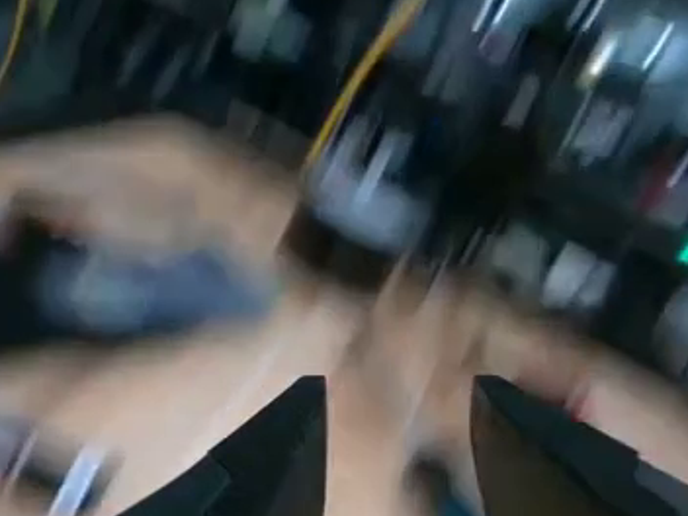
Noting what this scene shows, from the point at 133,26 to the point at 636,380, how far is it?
308.4 cm

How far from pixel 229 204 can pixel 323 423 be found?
58.4 centimetres

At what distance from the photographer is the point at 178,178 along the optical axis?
65.6cm

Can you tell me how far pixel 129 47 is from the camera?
320.3 centimetres

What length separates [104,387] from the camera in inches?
13.01

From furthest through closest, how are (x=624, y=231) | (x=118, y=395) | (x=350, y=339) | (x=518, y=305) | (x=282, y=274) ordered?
1. (x=624, y=231)
2. (x=518, y=305)
3. (x=282, y=274)
4. (x=350, y=339)
5. (x=118, y=395)

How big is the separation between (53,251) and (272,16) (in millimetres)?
1977

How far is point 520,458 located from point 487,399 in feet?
0.043

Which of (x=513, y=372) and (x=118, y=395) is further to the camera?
(x=513, y=372)

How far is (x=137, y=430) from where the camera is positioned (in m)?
0.314

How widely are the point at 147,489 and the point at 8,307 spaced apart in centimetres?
12.2

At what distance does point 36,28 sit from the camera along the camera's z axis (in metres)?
3.283

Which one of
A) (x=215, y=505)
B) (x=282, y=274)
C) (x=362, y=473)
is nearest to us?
(x=215, y=505)

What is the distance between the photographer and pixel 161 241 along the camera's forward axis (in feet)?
1.657

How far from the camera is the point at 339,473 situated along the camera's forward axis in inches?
14.06

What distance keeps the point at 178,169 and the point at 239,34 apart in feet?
5.567

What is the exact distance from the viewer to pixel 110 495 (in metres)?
0.272

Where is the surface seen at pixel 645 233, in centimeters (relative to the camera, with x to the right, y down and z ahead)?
(53.2, -4.2, 113.3)

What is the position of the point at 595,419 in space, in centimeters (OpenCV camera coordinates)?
(23.9, 15.4, 60.0)

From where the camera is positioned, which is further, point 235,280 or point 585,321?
point 585,321

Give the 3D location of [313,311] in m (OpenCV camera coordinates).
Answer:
(-0.026, 0.045, 0.524)

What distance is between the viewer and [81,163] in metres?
0.572

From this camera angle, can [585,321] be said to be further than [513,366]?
Yes
